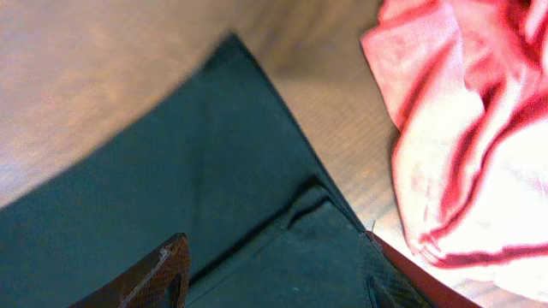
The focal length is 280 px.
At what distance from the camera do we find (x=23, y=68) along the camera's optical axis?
294mm

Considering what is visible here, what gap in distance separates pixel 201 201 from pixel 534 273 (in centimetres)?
27.5

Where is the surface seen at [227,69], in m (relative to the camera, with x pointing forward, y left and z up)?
(0.255, 0.040, 0.076)

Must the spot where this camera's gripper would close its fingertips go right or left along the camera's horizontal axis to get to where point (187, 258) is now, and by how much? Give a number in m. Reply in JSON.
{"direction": "left", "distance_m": 0.029}

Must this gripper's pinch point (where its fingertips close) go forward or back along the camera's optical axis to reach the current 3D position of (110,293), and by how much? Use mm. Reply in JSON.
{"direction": "back", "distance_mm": 37}

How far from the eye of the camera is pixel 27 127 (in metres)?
0.295

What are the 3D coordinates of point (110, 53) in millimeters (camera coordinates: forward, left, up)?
(275, 160, 99)

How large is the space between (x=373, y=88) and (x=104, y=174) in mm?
272

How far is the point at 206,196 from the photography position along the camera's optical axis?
26.2 centimetres

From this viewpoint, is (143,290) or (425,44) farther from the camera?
(425,44)

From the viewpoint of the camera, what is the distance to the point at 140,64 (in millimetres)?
270

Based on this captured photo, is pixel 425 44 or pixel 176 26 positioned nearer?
pixel 425 44

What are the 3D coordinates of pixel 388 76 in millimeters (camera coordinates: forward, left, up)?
(223, -94, 62)

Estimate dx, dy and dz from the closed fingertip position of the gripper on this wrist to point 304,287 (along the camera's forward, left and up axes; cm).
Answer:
(15.4, -3.0, -8.6)

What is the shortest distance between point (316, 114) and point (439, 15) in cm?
11.8

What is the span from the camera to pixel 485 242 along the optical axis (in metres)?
0.215

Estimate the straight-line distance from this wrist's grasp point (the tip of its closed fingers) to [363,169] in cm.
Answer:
16.4

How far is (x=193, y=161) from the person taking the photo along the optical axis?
263 millimetres

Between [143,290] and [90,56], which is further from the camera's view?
[90,56]

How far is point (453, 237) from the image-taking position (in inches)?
8.53

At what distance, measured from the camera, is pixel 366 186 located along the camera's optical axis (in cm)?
23.7

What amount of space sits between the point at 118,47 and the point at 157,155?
11.5 centimetres

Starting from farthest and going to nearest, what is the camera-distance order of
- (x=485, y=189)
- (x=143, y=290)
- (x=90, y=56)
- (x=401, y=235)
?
1. (x=90, y=56)
2. (x=401, y=235)
3. (x=485, y=189)
4. (x=143, y=290)

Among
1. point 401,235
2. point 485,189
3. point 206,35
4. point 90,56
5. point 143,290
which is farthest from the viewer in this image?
point 90,56

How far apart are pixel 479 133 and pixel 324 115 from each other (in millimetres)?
119

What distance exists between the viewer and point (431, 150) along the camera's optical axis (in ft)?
0.717

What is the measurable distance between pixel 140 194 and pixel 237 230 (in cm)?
10.4
